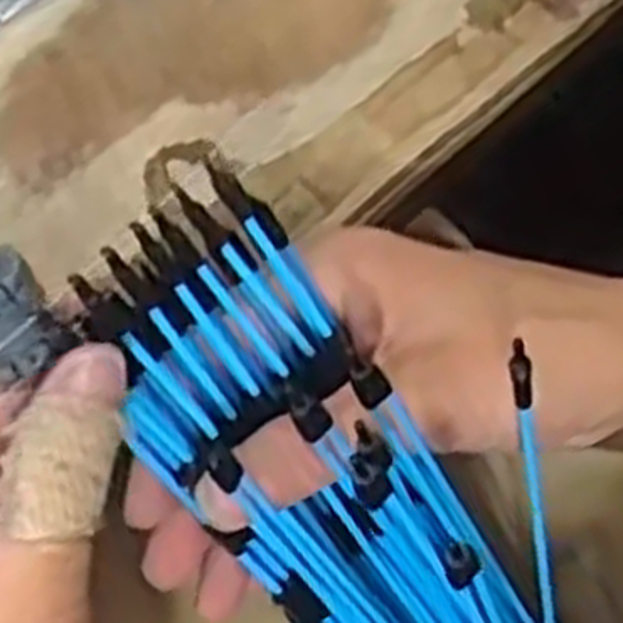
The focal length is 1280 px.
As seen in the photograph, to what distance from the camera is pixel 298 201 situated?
375mm

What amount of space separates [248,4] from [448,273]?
0.12 metres

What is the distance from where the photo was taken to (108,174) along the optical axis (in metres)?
0.38

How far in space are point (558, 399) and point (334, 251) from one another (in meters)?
0.07

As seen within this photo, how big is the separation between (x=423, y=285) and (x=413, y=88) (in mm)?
87

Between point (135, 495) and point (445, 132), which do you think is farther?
point (445, 132)

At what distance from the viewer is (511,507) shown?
1.455 feet

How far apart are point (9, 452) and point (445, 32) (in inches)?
7.75

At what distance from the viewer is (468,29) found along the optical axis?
1.285 ft

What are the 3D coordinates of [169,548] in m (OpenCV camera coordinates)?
(-0.036, 0.060, 0.322)

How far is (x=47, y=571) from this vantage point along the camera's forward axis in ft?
0.86

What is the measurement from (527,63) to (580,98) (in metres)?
0.69

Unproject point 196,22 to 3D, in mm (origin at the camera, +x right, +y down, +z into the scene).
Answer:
(-35, -89, 394)

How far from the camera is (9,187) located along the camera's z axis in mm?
377

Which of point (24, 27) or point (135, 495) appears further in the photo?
point (24, 27)

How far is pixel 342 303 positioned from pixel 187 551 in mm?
74

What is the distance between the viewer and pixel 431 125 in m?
0.38

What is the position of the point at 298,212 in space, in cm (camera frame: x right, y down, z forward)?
(-0.4, -2.9, 37.4)

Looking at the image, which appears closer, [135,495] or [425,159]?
[135,495]

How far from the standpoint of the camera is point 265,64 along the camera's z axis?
390 mm

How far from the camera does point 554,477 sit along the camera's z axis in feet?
1.46
